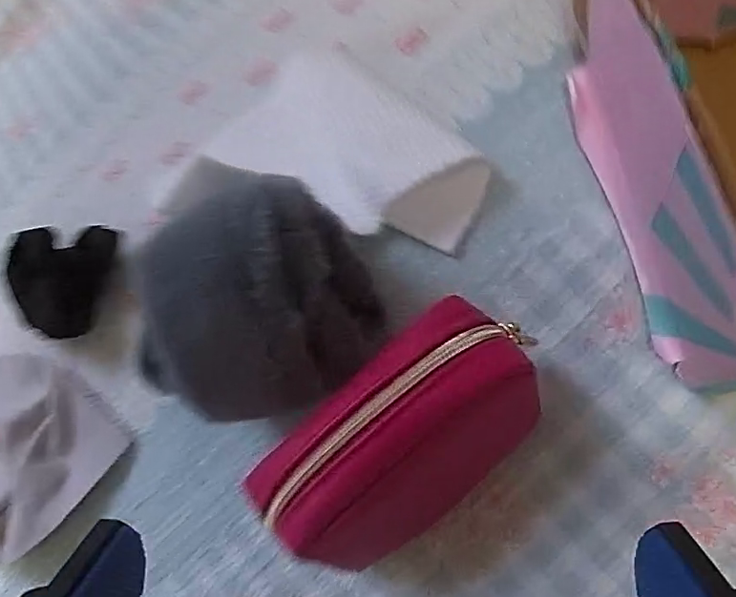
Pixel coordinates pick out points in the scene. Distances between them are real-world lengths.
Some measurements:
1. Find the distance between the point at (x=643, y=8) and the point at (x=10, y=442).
approx. 336 millimeters
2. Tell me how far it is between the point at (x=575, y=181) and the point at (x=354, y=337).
approx. 115 millimeters
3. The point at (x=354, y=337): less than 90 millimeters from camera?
no
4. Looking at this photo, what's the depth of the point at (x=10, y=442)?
approx. 264 millimeters
